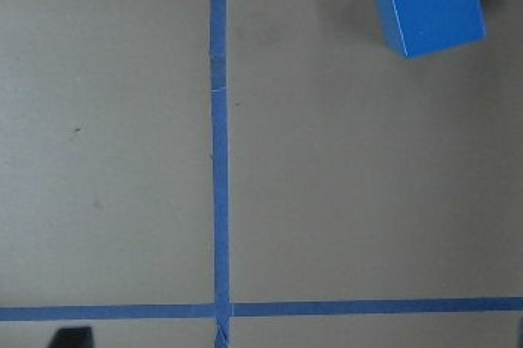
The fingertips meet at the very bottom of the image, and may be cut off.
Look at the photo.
Q1. Left or right of the gripper: the blue block?
A1. Right.

Q2. The blue block: how far in front of the fingers, along the direction the hand points?
A2. 25.1 centimetres.

